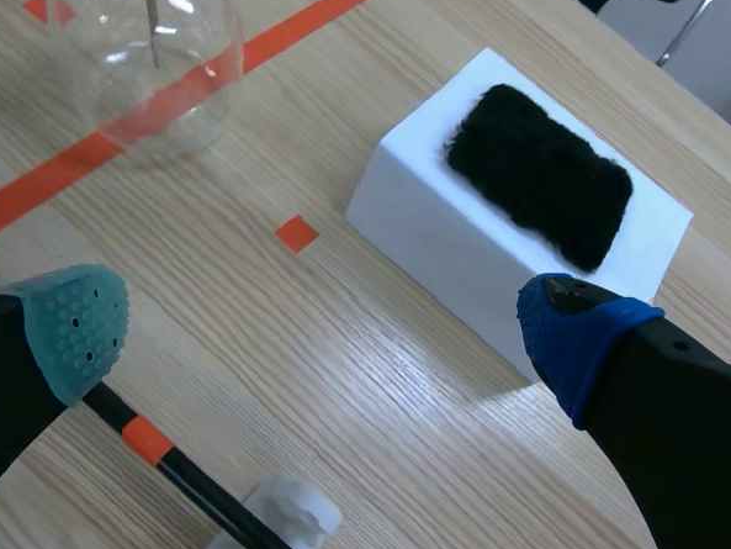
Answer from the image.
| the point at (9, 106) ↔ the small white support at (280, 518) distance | 27 centimeters |
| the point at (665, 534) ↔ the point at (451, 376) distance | 21 centimeters |
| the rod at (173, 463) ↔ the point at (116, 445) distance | 4 centimeters |
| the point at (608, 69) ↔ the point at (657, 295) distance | 21 centimeters |
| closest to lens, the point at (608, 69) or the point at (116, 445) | the point at (116, 445) |
